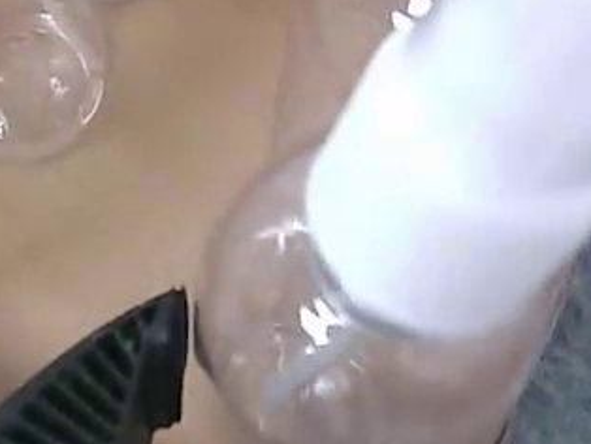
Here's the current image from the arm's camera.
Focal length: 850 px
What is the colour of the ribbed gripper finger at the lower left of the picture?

Black

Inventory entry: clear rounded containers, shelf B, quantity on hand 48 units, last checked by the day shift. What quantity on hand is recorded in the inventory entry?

48 units

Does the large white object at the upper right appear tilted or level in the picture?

The white object appears tilted, lying diagonally across the picture.

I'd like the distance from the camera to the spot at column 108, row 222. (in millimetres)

196 mm

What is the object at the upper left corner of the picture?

It is a rounded, transparent, glossy object that resembles clear plastic or glass.

